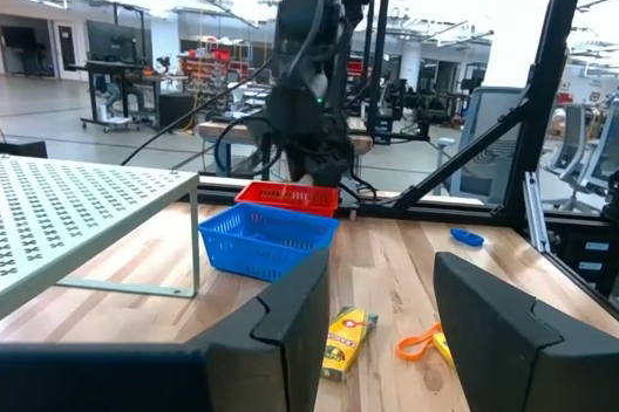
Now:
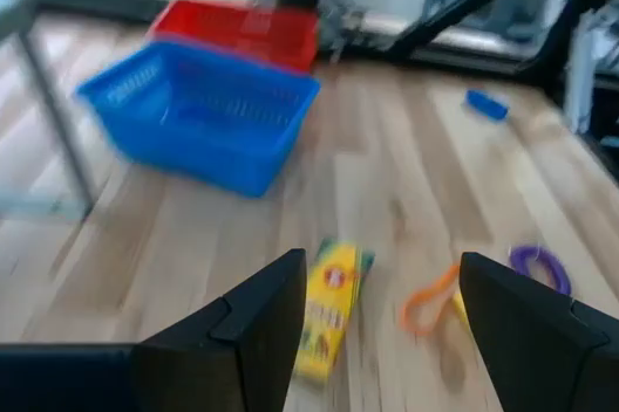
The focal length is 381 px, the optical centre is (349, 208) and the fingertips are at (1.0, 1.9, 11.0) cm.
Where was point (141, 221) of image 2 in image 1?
[226, 299]
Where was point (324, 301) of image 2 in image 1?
[342, 333]
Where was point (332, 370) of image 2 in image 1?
[348, 370]
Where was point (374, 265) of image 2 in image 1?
[378, 323]
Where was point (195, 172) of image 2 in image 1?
[259, 277]
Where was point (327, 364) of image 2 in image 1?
[344, 364]
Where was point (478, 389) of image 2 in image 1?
[453, 393]
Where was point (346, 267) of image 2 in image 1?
[357, 320]
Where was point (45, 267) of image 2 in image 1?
[170, 321]
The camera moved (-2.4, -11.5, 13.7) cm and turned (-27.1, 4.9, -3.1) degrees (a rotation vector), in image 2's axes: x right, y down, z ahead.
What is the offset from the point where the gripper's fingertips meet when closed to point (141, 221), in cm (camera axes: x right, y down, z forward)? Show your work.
In image 1: (226, 299)
Lens distortion: small
With the camera's turn undone = (226, 299) rotated by (27.1, -4.9, 3.1) degrees = (188, 107)
Parallax in y = 107 - 221 = -114 px
Pixels from centre = 107 - 208 = -101 px
Depth = (focal length * move down - pixels from centre * move ahead) / parallax = (381 * (-11.5) - (-101) * 13.7) / (-114) = (-4381.5 - (-1383.7)) / (-114) = -2997.8 / (-114) = 26.3 cm
Right of the camera = (x - centre x) * depth / focal length = (141 - 349) * 26.3 / 381 = -14.4 cm
Down from the camera = (y - centre y) * depth / focal length = (221 - 208) * 26.3 / 381 = 0.9 cm
Offset = (right, down, depth) - fingertips = (-14.4, 0.9, 26.3) - (1.0, 1.9, 11.0) = (-15.4, -1.0, 15.3) cm
Is that point where the fingertips would close? no
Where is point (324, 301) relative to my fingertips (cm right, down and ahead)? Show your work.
In image 1: (342, 333)
Lens distortion: small
With the camera's turn undone = (342, 333) rotated by (27.1, -4.9, 3.1) degrees = (308, 147)
Parallax in y = 147 - 301 = -154 px
Pixels from centre = 147 - 208 = -61 px
Depth = (focal length * move down - pixels from centre * move ahead) / parallax = (381 * (-11.5) - (-61) * 13.7) / (-154) = (-4381.5 - (-835.7)) / (-154) = -3545.8 / (-154) = 23.0 cm
Right of the camera = (x - centre x) * depth / focal length = (324 - 349) * 23.0 / 381 = -1.5 cm
Down from the camera = (y - centre y) * depth / focal length = (301 - 208) * 23.0 / 381 = 5.6 cm
Offset = (right, down, depth) - fingertips = (-1.5, 5.6, 23.0) - (1.0, 1.9, 11.0) = (-2.5, 3.7, 12.0) cm
Is that point where the fingertips would close? no
